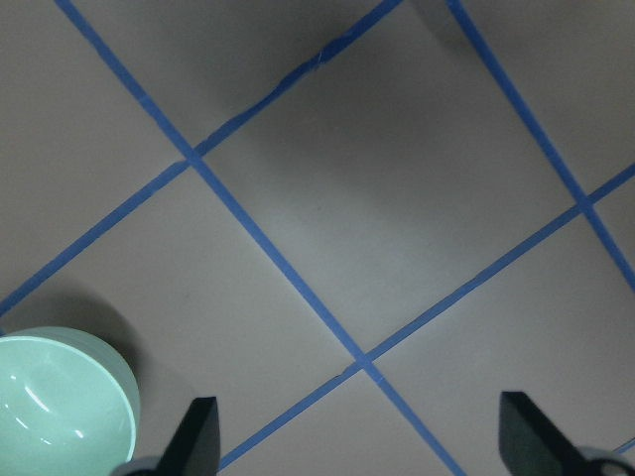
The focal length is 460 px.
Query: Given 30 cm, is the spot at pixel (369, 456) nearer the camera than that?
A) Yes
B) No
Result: B
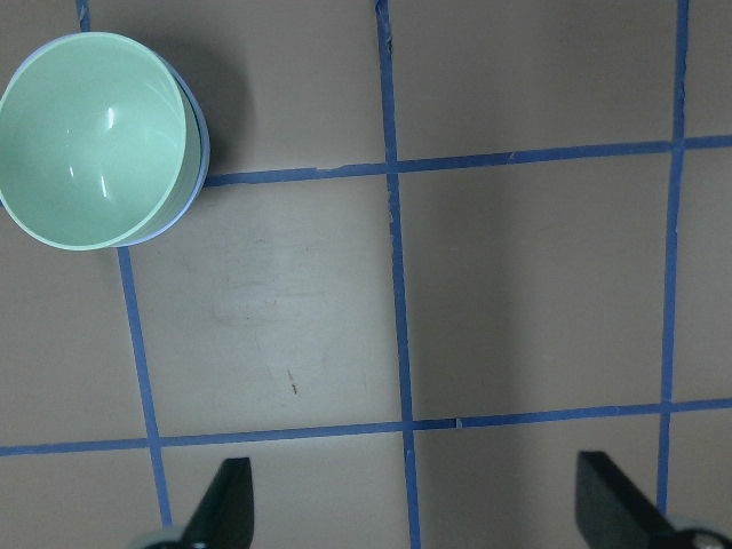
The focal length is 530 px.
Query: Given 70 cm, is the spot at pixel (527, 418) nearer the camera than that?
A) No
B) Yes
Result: B
